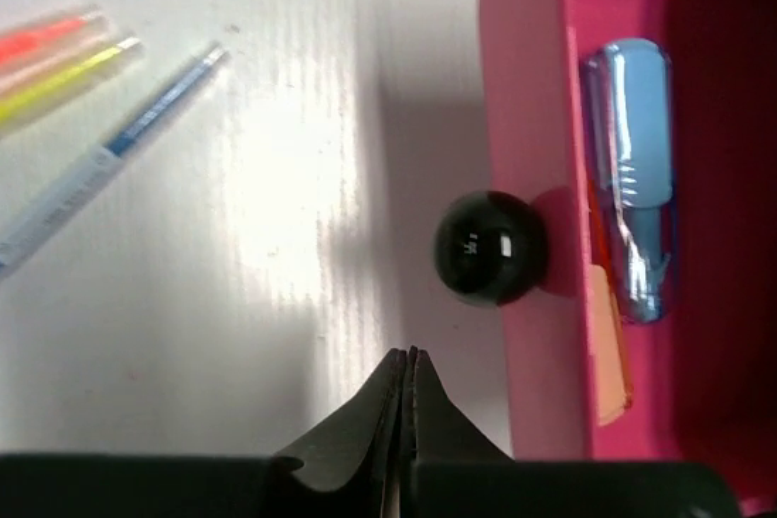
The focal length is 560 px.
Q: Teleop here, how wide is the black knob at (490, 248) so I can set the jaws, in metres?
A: Best guess: 0.029 metres.
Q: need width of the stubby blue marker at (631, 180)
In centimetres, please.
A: About 2.4 centimetres across.
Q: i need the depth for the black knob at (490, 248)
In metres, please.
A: That's 0.134 metres.
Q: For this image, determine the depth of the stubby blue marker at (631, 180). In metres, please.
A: It's 0.162 metres away.
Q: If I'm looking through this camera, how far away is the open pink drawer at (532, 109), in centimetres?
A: The depth is 14.0 centimetres.
